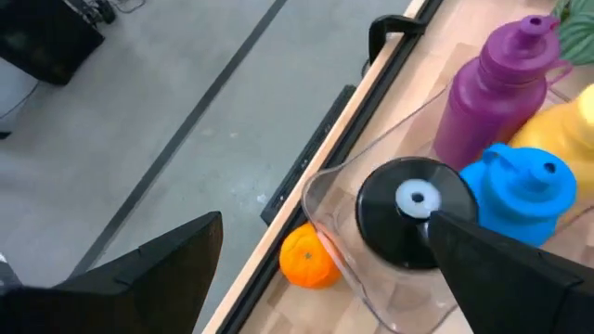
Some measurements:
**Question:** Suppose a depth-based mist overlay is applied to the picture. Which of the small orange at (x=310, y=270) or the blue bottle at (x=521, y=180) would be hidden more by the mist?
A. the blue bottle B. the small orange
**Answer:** B

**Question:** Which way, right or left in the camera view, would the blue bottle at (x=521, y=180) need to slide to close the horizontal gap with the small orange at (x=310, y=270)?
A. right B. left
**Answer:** B

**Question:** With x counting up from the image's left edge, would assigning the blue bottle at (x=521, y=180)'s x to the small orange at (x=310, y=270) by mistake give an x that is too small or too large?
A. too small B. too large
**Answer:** B

